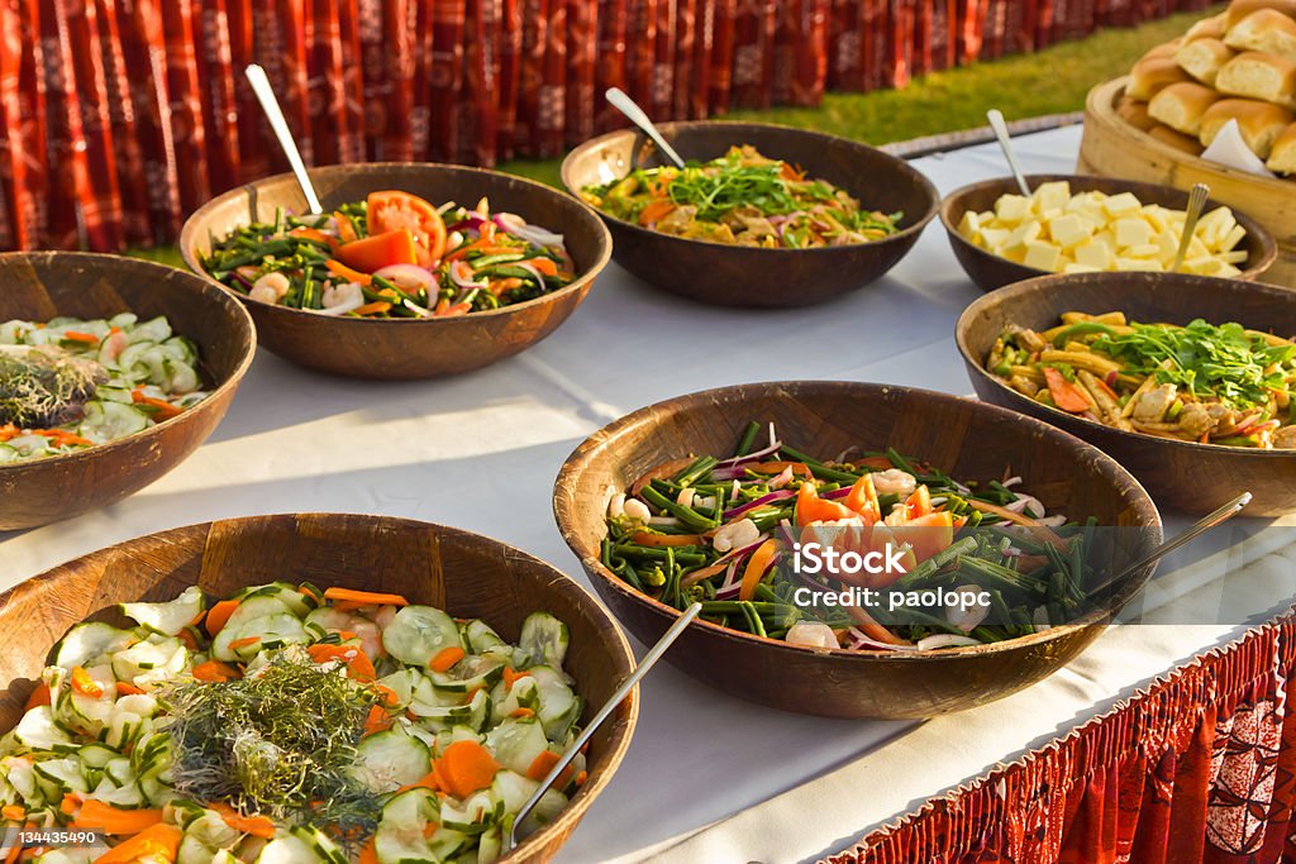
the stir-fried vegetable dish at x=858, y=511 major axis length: 11.9in
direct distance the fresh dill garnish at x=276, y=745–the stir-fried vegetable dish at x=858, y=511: 16.5in
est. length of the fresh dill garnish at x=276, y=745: 4.9in
